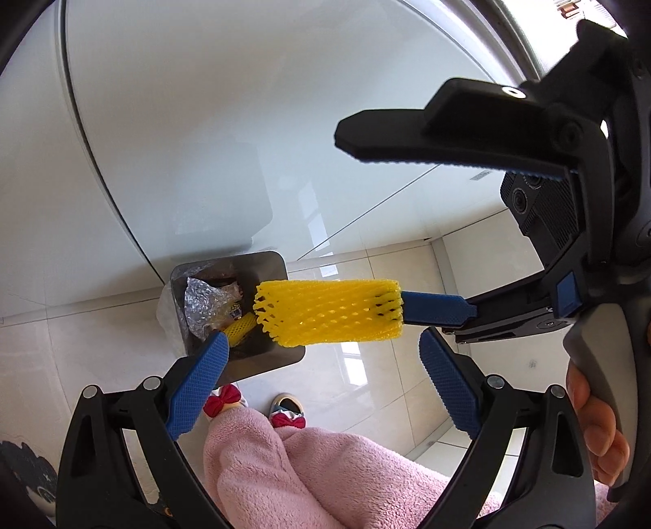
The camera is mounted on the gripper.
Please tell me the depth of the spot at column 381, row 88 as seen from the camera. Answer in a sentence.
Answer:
The spot at column 381, row 88 is at a depth of 5.5in.
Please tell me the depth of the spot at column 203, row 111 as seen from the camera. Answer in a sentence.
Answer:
The spot at column 203, row 111 is at a depth of 4.7in.
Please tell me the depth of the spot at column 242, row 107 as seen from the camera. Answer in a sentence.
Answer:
The spot at column 242, row 107 is at a depth of 5.0in.
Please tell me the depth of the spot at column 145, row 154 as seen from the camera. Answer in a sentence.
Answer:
The spot at column 145, row 154 is at a depth of 5.1in.
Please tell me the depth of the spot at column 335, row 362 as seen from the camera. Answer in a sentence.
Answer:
The spot at column 335, row 362 is at a depth of 30.8in.
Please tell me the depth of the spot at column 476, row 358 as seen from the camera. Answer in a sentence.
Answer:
The spot at column 476, row 358 is at a depth of 40.1in.
